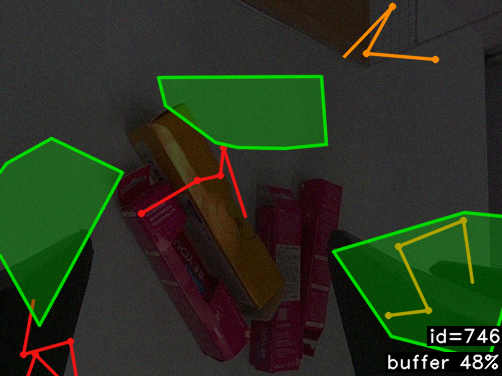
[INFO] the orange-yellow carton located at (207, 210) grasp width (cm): 5.4
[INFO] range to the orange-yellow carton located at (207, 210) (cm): 33.6
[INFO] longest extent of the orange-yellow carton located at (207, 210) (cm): 20.3
